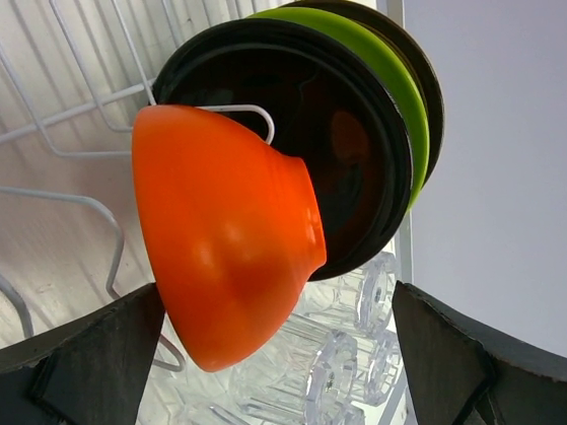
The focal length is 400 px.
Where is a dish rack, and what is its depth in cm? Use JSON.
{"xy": [61, 71], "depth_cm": 18.6}
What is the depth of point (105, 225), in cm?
21.8
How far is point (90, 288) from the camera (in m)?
0.216
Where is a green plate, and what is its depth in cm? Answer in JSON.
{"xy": [369, 48], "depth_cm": 19.0}
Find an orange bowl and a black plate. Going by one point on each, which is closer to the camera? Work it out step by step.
Orange bowl: pixel (227, 205), depth: about 12.6 cm
Black plate: pixel (282, 66), depth: about 18.7 cm
Compare the depths: 12.6 < 18.7
Closer to the camera: orange bowl
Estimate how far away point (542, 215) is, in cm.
54.1
